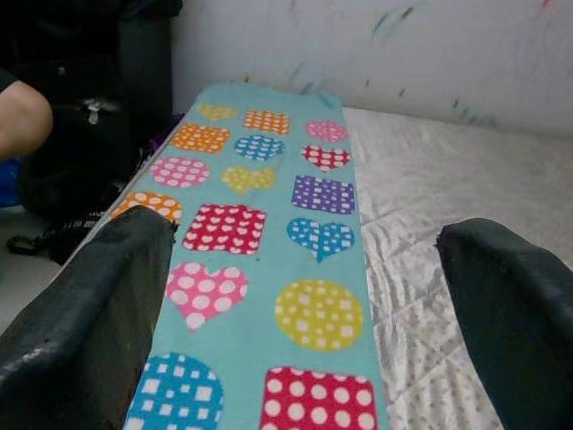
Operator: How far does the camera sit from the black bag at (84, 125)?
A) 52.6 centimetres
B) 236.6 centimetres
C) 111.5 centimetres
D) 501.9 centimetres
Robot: C
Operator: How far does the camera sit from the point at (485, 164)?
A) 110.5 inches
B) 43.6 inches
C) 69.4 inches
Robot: B
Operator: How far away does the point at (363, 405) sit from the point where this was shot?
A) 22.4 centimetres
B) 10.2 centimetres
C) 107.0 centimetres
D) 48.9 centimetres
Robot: D
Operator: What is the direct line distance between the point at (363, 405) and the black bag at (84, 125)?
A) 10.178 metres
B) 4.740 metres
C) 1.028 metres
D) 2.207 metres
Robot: C
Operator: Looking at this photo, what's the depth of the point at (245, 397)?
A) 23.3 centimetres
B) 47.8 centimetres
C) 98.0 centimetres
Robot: B
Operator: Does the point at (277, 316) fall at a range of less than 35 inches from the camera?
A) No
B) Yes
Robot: B
